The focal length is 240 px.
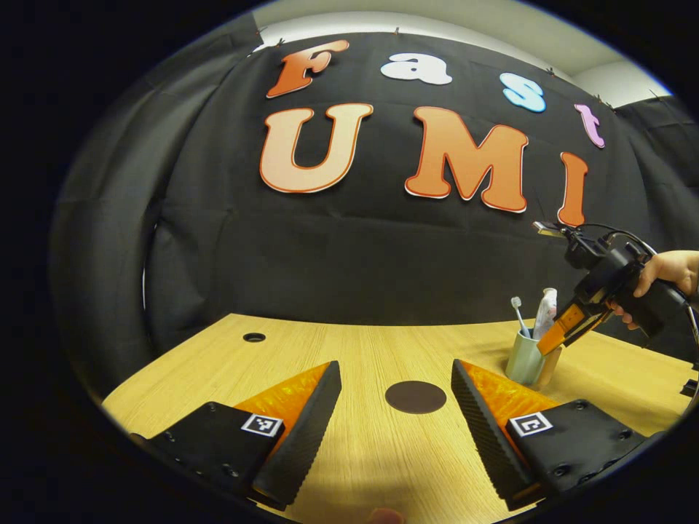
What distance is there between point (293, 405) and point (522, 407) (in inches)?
4.35

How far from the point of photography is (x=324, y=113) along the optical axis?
539 mm

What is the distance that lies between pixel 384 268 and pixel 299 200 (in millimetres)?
305

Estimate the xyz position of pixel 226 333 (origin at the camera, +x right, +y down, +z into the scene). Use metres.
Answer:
(-0.315, 0.193, 0.499)

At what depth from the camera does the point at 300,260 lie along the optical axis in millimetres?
612

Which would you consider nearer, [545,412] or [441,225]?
[545,412]

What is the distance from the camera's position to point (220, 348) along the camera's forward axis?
418 millimetres

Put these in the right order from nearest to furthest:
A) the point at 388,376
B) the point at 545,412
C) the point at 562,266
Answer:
the point at 545,412 → the point at 388,376 → the point at 562,266

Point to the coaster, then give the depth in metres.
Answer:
(416, 397), 0.298 metres

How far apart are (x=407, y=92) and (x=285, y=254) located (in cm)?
64.3

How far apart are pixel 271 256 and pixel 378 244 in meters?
0.291

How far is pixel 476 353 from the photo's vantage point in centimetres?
43.8

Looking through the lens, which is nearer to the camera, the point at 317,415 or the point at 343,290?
the point at 317,415

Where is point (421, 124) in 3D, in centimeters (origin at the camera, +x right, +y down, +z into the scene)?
(17.8, -44.1, 52.5)

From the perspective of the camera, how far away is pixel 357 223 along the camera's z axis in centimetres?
58.7

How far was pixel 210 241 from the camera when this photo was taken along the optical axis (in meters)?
0.593

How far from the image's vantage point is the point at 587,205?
514mm

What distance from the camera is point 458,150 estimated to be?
1.740ft
